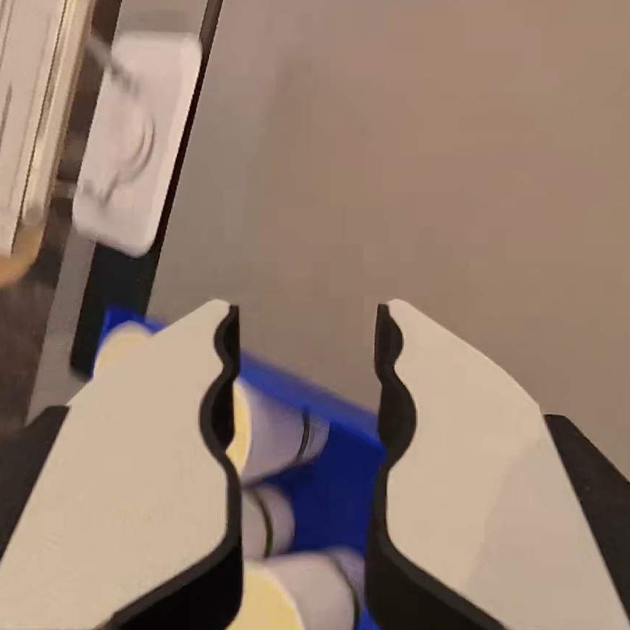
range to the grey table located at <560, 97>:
39 cm
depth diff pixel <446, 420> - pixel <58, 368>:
-62 cm
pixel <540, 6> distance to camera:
41 cm
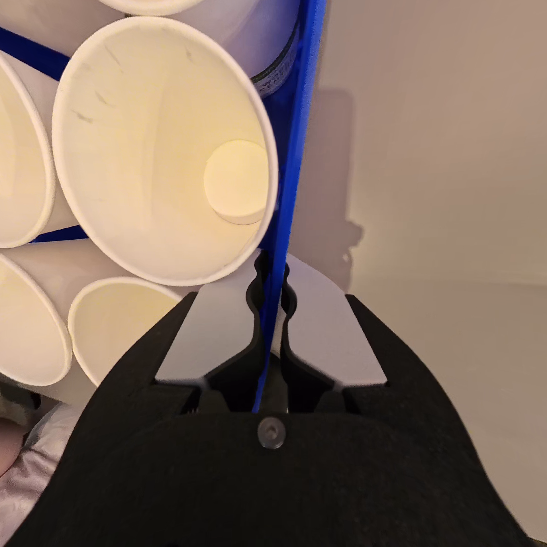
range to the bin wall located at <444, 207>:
17 cm
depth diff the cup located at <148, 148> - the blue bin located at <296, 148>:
3 cm
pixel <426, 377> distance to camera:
6 cm
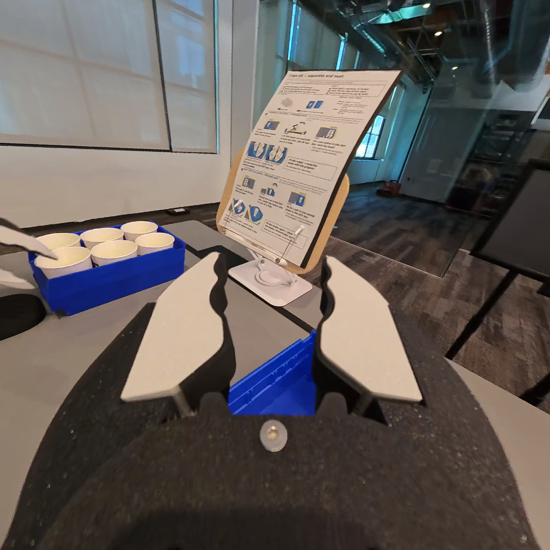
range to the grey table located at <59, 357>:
41 cm
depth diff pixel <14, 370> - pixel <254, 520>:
34 cm
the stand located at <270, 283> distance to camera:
67 cm
